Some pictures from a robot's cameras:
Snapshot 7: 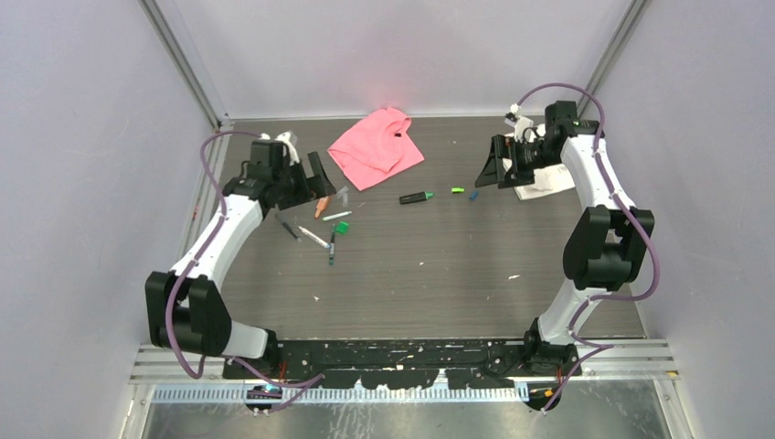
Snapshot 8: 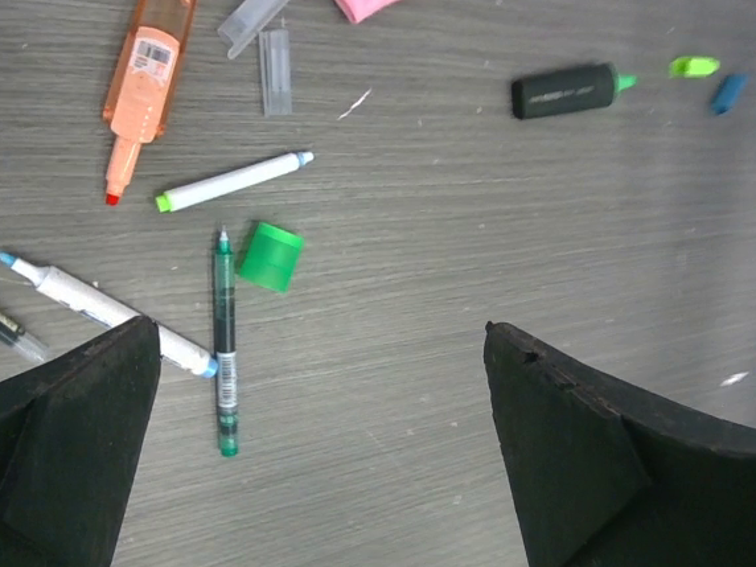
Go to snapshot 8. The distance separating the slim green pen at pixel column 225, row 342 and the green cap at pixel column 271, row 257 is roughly 5 centimeters.
